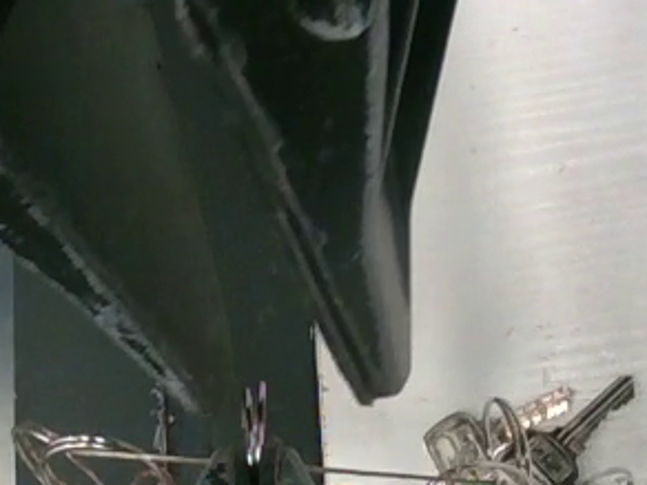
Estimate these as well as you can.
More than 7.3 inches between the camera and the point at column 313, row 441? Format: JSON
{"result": true}
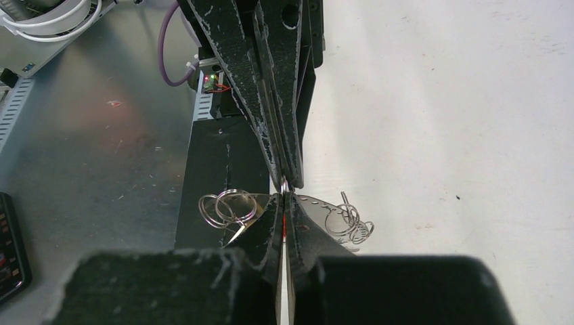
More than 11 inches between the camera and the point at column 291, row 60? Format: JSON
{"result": false}
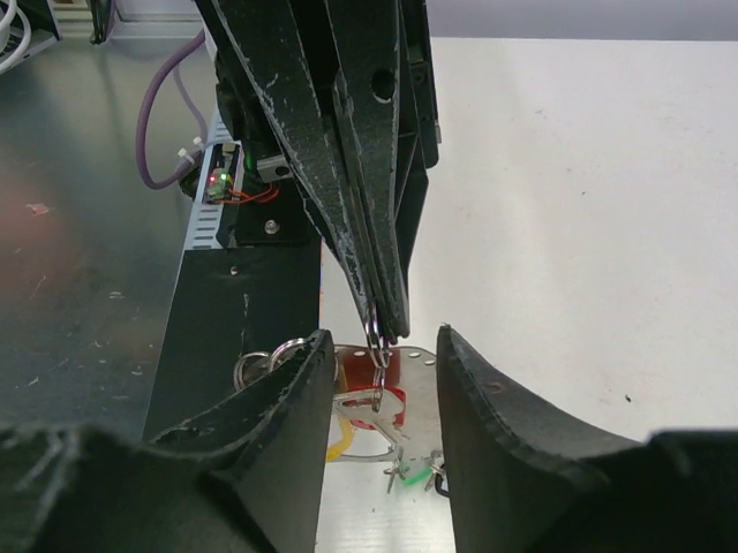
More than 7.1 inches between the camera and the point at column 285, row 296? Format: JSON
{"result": true}
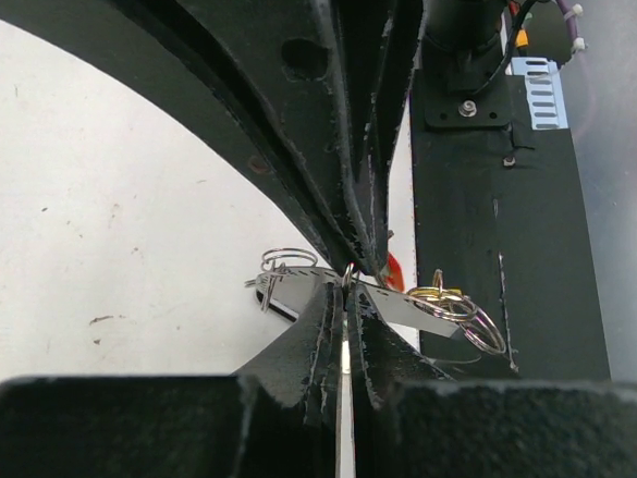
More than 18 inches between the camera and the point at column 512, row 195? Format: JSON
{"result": false}
